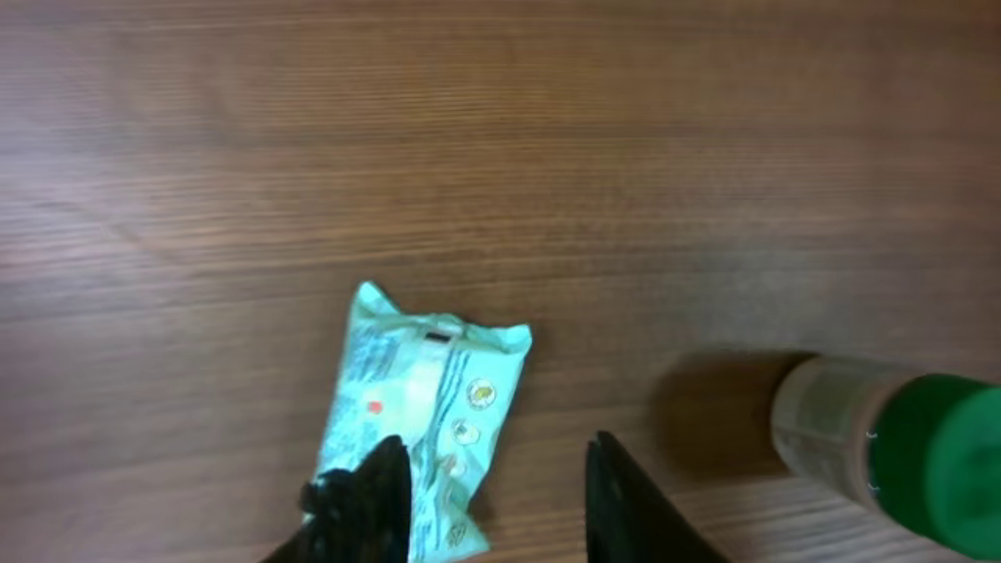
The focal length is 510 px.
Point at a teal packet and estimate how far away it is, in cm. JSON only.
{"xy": [429, 365], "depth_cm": 20.3}
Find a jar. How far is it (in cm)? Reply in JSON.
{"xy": [884, 429], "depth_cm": 20.0}
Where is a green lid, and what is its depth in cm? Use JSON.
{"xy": [936, 444], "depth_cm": 18.4}
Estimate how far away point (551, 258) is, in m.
0.242
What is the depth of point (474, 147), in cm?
23.5
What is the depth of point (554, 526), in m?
0.242
